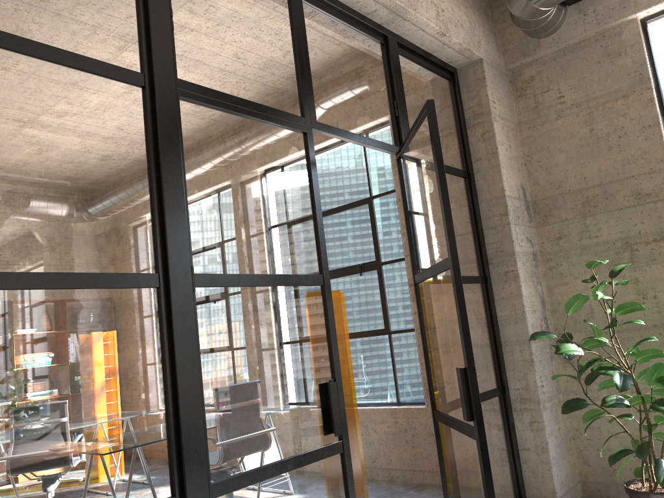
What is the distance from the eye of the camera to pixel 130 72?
2106mm

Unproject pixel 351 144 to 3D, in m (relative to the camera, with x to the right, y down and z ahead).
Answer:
(0.18, -1.00, 5.53)

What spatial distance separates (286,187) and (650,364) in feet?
8.95

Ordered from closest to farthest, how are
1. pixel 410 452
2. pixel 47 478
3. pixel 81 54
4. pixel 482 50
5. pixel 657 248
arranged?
pixel 47 478 < pixel 81 54 < pixel 657 248 < pixel 482 50 < pixel 410 452

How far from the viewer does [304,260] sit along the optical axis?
104 inches

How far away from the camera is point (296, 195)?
8.79 ft

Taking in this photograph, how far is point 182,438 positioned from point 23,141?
1.09 meters

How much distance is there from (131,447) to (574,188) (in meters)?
3.44

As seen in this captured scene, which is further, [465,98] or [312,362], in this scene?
[465,98]

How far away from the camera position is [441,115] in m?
3.99

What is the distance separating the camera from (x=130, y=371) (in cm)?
190

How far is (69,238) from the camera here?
1.82m

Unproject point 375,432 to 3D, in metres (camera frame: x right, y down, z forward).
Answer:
(0.39, 1.63, 5.12)

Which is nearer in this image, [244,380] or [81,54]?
[81,54]

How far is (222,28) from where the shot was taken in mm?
2521

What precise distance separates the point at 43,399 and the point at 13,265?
0.40 metres

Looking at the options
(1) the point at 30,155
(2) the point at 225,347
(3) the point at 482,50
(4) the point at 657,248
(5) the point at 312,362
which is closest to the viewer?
(1) the point at 30,155

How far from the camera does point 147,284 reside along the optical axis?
199 centimetres

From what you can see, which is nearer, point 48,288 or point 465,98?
point 48,288

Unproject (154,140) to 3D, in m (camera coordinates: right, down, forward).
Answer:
(-0.66, -0.40, 2.13)

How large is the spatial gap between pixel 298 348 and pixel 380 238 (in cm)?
287

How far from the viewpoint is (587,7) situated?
4.02 m

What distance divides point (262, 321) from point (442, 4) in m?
2.56
